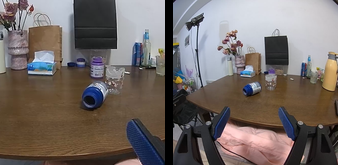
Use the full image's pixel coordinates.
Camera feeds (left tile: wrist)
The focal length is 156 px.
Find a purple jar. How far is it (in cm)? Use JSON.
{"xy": [97, 66], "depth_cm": 71.5}
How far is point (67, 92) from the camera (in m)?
0.56
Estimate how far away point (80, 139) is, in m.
0.30
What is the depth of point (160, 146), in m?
0.07
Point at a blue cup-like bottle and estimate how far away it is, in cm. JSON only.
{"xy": [94, 95], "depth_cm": 41.1}
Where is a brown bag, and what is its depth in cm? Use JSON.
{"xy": [45, 42], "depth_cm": 92.8}
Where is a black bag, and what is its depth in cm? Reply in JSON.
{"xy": [94, 24], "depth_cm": 85.5}
